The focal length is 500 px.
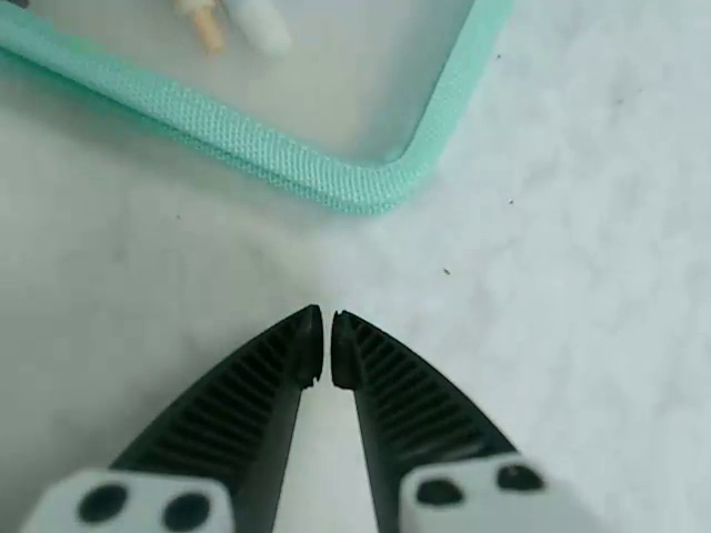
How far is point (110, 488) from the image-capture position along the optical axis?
0.075 meters

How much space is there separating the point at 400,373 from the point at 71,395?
0.105 metres

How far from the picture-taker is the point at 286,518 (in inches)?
6.28

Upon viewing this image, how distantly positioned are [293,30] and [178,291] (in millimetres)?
97

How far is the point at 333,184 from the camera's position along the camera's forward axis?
0.518 ft

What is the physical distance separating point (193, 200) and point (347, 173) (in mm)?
51

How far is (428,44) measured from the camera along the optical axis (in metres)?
0.181

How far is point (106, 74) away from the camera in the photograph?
14.7 centimetres

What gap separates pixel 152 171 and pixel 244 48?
5.2 centimetres

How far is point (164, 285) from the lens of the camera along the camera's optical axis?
15.9 centimetres

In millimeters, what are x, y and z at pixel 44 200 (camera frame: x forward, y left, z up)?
(155, 99, 21)

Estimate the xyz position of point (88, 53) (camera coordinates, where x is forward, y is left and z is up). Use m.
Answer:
(0.147, 0.081, 0.063)

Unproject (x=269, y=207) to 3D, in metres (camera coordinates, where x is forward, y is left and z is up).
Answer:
(0.167, 0.032, 0.020)

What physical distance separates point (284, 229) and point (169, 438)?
0.294 ft

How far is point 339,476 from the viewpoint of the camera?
16.2 centimetres

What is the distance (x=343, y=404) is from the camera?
6.48 inches

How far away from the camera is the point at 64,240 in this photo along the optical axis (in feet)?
0.508

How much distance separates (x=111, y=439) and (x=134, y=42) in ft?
0.414
